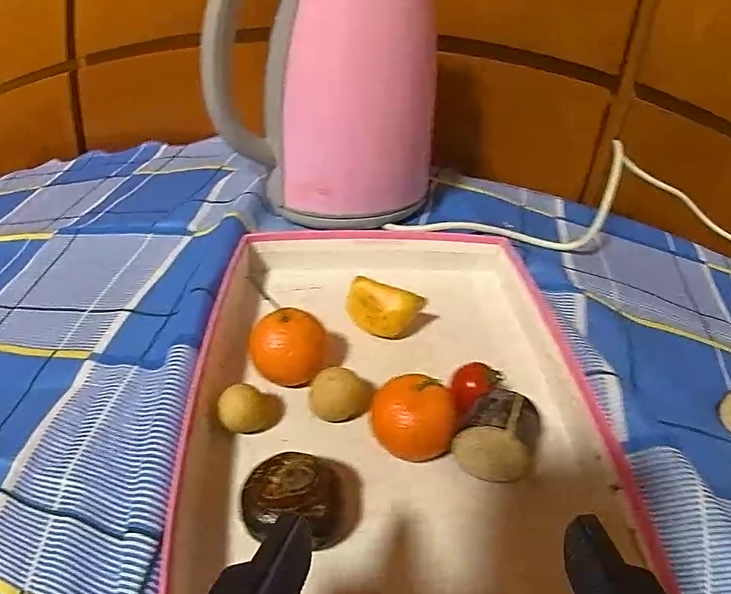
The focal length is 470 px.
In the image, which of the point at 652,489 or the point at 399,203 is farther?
the point at 399,203

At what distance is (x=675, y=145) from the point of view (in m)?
0.439

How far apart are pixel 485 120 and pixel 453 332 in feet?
1.051

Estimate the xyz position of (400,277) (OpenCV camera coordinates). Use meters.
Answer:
(0.024, -0.013, 0.330)

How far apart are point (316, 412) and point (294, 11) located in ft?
0.927

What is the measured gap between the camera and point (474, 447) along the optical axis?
0.611ft

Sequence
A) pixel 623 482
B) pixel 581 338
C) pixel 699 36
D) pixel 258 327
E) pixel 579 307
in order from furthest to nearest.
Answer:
pixel 699 36
pixel 579 307
pixel 581 338
pixel 258 327
pixel 623 482

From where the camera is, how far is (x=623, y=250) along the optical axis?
0.418 m

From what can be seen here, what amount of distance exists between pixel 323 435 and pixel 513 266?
17.6 centimetres

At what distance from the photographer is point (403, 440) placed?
190 mm

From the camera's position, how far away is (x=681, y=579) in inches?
5.61

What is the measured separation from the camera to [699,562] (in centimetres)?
14.5

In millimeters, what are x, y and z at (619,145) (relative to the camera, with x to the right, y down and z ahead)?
(219, -149, 366)

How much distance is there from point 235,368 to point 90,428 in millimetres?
90

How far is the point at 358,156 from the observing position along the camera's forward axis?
0.357 m

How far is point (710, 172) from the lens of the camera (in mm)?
437

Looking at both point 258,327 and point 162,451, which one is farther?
point 258,327

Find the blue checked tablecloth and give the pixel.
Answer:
(21,338)
